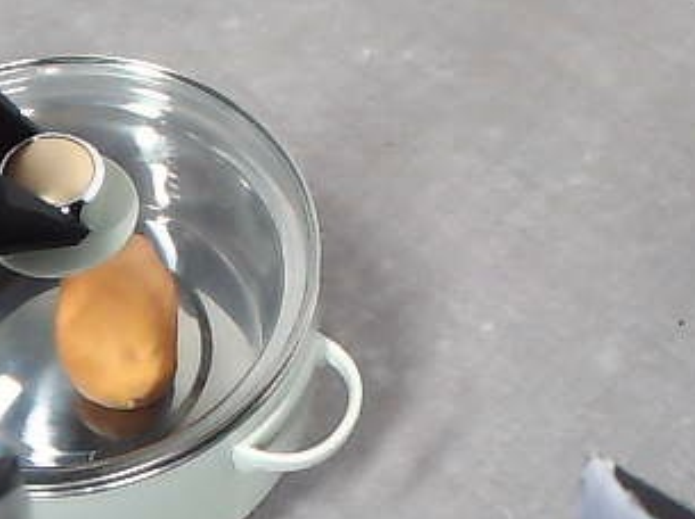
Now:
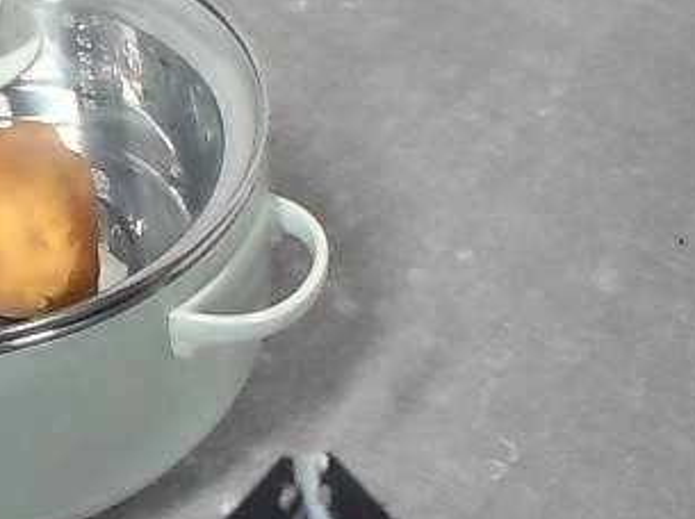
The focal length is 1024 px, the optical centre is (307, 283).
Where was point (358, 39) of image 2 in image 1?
[414, 95]
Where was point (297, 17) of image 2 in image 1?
[360, 68]
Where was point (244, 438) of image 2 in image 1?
[289, 493]
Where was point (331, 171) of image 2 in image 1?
[379, 237]
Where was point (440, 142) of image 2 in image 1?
[478, 210]
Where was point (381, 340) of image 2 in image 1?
[408, 408]
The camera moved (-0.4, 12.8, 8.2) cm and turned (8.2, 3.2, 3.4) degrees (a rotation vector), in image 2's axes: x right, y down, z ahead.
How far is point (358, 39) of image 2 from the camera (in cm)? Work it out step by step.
Match in image 1: (414, 95)
Lens distortion: small
Without the rotation = (414, 95) rotated by (-8.2, -3.2, -3.4) degrees = (348, 240)
Shift in y = 240 - 39 = 201 px
Pixels from centre = 240 - 283 = -43 px
Depth = (focal length · move down - pixels from centre · move ahead) / shift = (1024 · 12.8 - (-43) · 8.2) / 201 = (13107.2 - (-352.6)) / 201 = 13459.8 / 201 = 67.0 cm
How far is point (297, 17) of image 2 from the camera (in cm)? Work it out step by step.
Match in image 1: (360, 68)
Lens distortion: small
Without the rotation = (360, 68) rotated by (-8.2, -3.2, -3.4) degrees = (294, 217)
Shift in y = 217 - 17 = 200 px
Pixels from centre = 217 - 283 = -66 px
Depth = (focal length · move down - pixels from centre · move ahead) / shift = (1024 · 12.8 - (-66) · 8.2) / 200 = (13107.2 - (-541.2)) / 200 = 13648.4 / 200 = 68.2 cm
